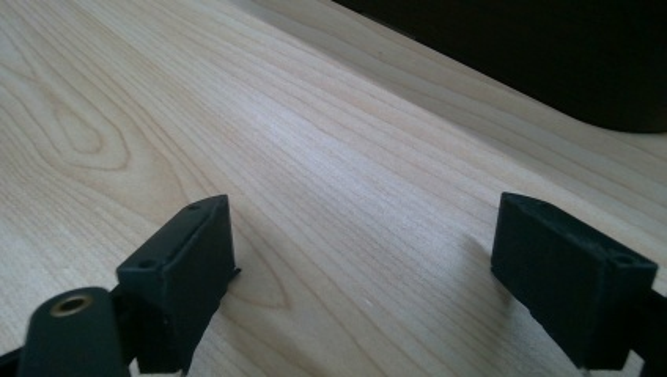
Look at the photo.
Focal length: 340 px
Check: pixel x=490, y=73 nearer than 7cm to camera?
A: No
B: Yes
A

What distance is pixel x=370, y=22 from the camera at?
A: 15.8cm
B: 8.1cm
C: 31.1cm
A

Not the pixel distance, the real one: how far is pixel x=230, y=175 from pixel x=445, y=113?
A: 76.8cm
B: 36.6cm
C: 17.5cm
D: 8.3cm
D

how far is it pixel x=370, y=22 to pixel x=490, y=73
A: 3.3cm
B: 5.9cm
B

